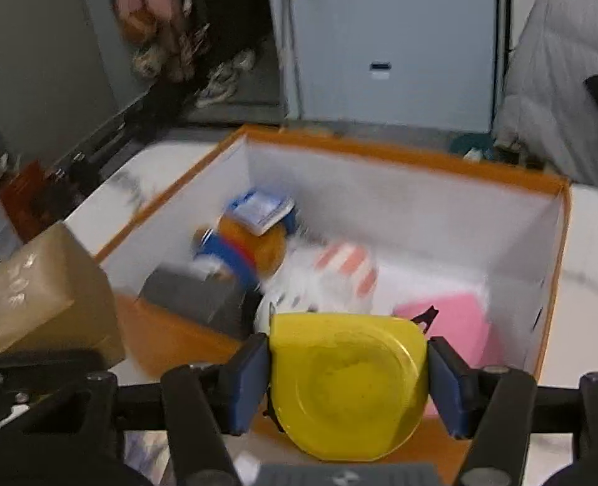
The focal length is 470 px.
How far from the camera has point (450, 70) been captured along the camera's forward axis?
170.3cm

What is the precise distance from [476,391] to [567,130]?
811 millimetres

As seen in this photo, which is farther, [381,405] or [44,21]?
[44,21]

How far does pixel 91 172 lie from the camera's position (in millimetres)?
1982

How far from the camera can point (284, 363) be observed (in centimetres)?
13.0

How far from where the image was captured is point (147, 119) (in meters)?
2.411

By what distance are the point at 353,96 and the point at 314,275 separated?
1754mm

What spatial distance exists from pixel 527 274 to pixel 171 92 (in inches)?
103.49

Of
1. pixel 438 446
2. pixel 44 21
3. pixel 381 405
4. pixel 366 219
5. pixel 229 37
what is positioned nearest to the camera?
pixel 381 405

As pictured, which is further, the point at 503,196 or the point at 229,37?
the point at 229,37

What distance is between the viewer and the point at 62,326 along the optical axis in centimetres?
16.2

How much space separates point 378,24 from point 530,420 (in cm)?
185.4

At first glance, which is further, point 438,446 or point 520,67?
point 520,67

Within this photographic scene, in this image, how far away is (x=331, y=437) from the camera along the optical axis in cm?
12.3

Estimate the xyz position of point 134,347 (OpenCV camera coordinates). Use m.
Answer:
(-0.124, 0.077, 0.330)

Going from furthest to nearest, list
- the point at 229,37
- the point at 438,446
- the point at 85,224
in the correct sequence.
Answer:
the point at 229,37 → the point at 85,224 → the point at 438,446

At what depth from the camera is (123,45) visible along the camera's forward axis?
8.197ft

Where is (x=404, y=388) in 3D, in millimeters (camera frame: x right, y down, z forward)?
(28, 40, 122)

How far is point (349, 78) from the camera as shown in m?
1.888

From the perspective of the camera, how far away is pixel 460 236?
0.377 m

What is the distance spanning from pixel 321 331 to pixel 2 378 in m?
0.116

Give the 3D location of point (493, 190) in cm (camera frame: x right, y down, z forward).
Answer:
(14.6, -4.0, 33.2)

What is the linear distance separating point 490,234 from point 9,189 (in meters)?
1.974
